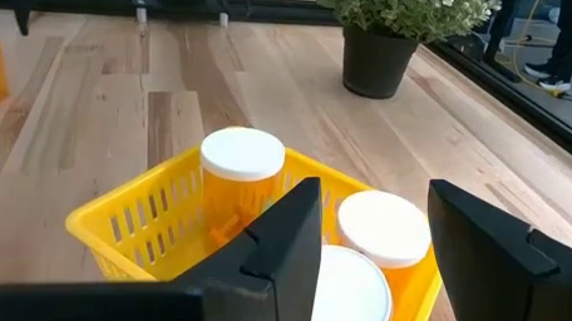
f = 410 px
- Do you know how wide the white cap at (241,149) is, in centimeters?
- 4.3 cm, roughly.
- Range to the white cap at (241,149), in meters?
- Approximately 0.219 m.
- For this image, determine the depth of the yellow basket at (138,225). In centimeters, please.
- 20.8 cm.
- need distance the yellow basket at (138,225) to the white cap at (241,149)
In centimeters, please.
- About 6.4 cm, straight-line.
